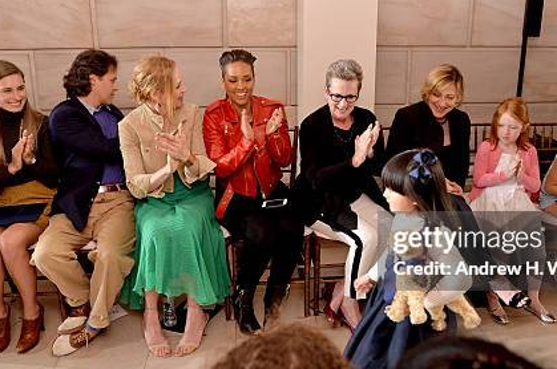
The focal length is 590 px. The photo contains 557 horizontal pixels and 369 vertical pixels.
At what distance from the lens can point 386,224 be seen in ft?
9.87

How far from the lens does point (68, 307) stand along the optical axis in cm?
325

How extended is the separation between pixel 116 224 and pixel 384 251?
1386 millimetres

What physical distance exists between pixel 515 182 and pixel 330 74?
1.20 meters

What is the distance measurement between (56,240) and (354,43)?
2096 millimetres

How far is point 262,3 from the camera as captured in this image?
390cm

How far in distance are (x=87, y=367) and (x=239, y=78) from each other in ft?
5.38

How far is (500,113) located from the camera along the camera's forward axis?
3.22m

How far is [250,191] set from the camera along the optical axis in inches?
127

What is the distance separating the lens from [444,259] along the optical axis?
6.92 ft

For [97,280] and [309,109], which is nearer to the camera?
[97,280]

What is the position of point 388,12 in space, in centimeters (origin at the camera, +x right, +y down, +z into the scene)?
(76, -119, 401)

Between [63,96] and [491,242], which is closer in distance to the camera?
[491,242]

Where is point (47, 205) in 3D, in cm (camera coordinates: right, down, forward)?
(-125, 11, 325)

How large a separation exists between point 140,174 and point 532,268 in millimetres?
2204

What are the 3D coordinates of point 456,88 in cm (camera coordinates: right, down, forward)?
(100, -54, 326)

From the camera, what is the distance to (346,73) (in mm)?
3091

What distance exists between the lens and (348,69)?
3101 millimetres

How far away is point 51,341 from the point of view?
3.11 meters

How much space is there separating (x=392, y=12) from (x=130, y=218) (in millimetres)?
2246

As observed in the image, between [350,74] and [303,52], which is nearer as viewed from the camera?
[350,74]
